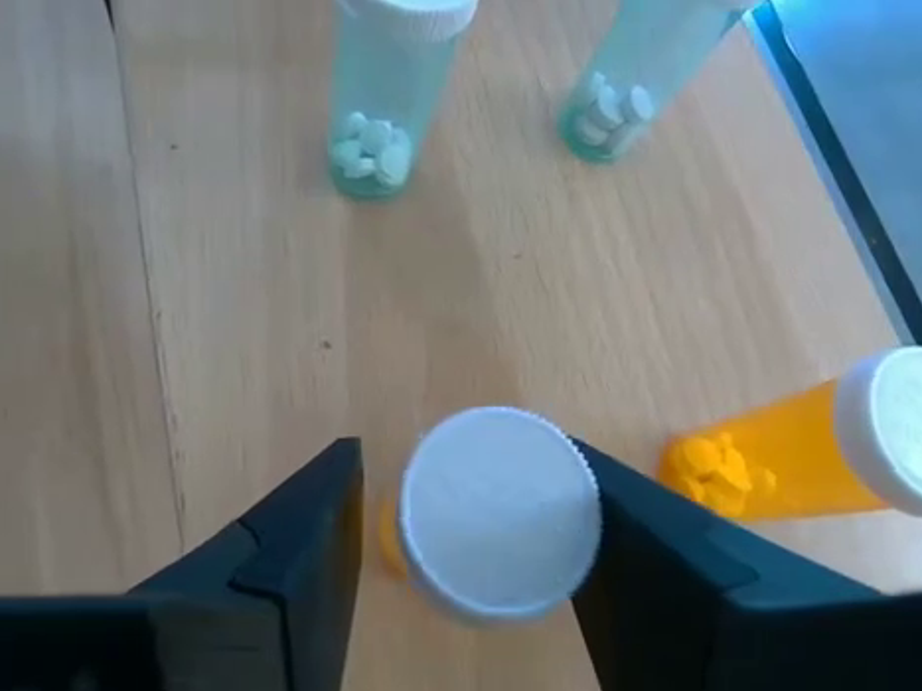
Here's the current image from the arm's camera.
**Question:** I need the width of the white cap near 498,498. Round it. Spell it out.
**Answer:** three centimetres

**Question:** The white cap near 498,498 — depth? Round it. Spell it out.
**Answer:** eight centimetres

